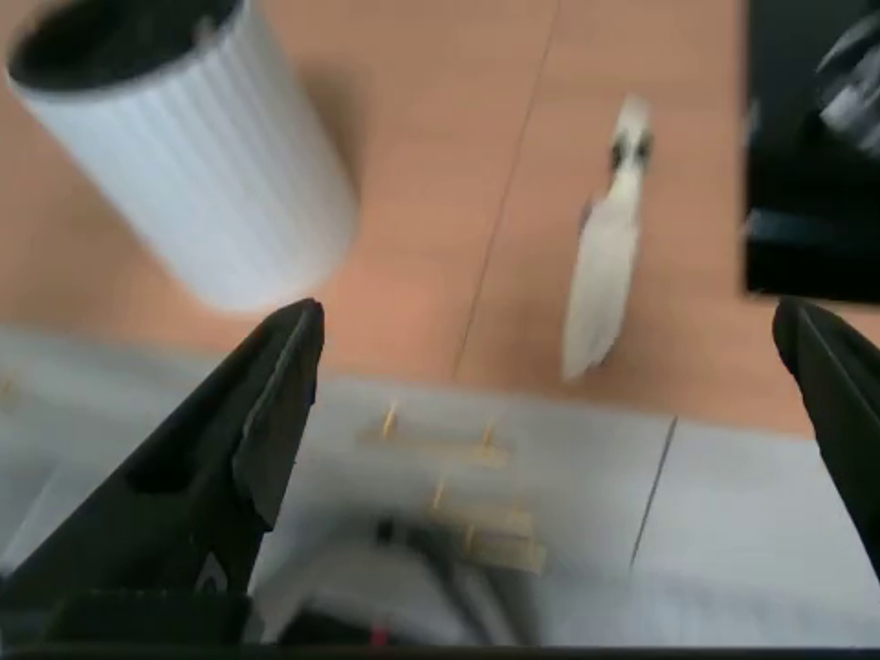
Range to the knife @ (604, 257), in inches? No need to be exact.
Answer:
17 inches
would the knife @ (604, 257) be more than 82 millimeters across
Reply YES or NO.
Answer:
NO
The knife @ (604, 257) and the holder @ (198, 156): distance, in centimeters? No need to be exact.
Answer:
27 centimeters
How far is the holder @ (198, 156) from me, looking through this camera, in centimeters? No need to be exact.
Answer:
36 centimeters
